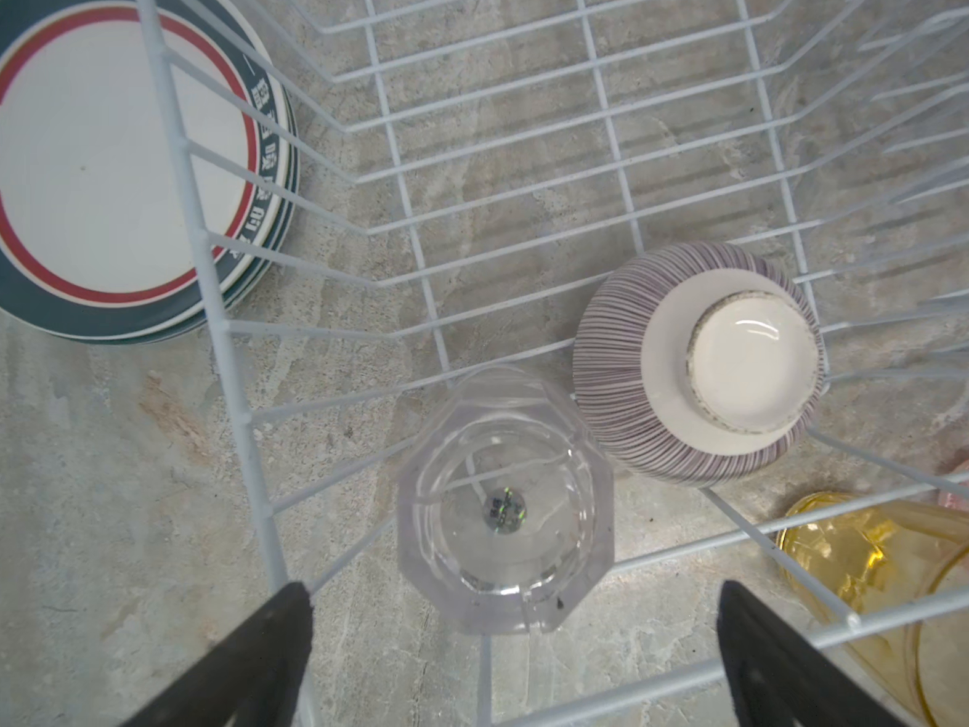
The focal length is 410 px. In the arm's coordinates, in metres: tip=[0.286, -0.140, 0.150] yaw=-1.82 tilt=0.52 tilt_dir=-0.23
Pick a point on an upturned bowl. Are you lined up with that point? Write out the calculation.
Upturned bowl: pixel (696, 362)
Where the gripper would land: (510, 557)
Error right in the image ≈ 0.067 m
Error up in the image ≈ 0.055 m
Image right, in the arm's axes = (cos(yaw), sin(yaw)) = (cos(-1.82), sin(-1.82)) = (-0.247, -0.969)
Image up, in the arm's axes = (-sin(yaw), cos(yaw)) = (0.969, -0.247)
Move = error right × image right + error up × image up = 0.067 × (-0.247, -0.969) + 0.055 × (0.969, -0.247) = (0.037, -0.079) m
Goal = tip + move = (0.286, -0.140) + (0.037, -0.079) = (0.323, -0.219) m
Length of the move = √(0.037² + (-0.079)²) = 0.087 m
Lined up (within 0.02 m)? 0.087 ≥ 0.02, so no
